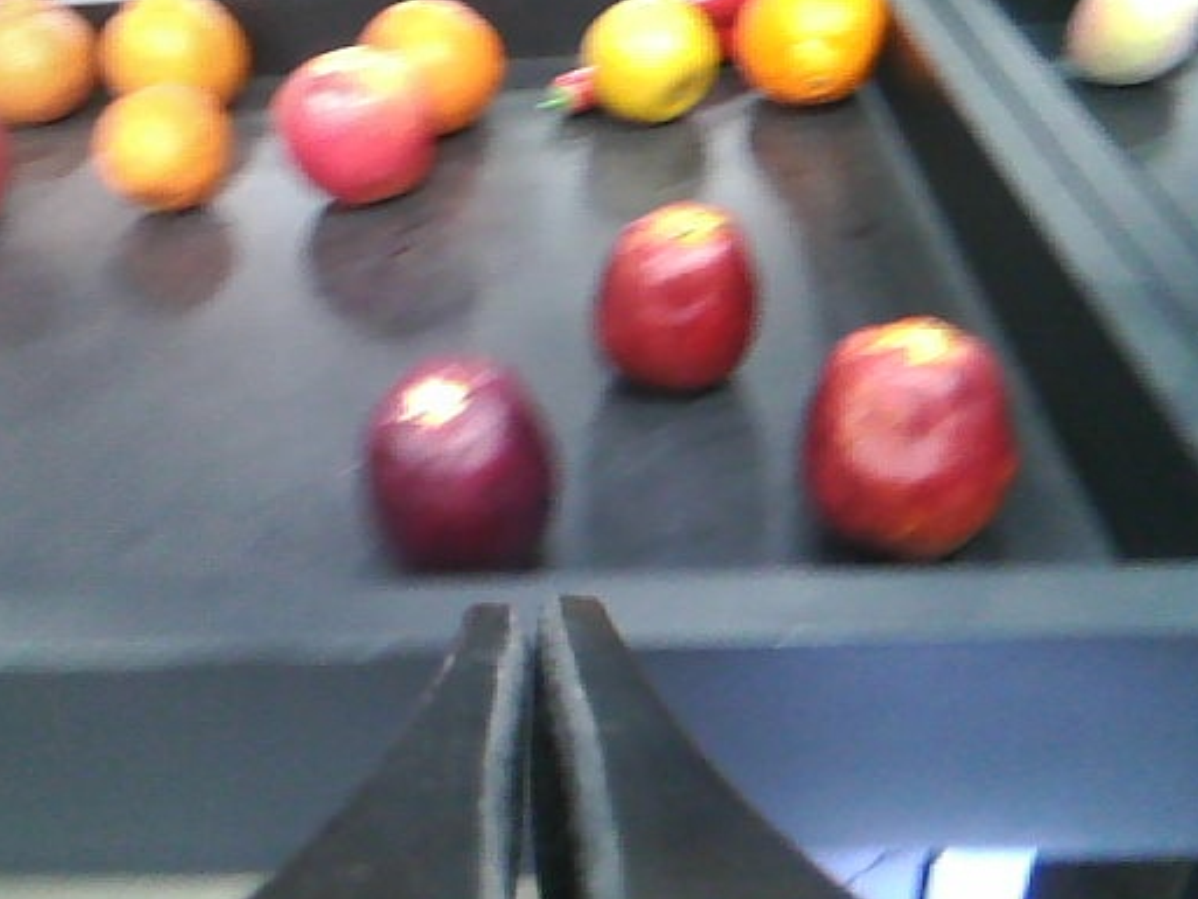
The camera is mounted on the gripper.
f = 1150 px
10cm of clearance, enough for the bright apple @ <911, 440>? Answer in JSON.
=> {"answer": true}
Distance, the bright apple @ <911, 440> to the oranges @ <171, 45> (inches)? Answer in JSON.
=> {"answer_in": 26.4}
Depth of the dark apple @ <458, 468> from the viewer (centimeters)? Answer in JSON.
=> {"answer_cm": 40.6}
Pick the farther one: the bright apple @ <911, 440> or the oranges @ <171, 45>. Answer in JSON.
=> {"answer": "oranges"}
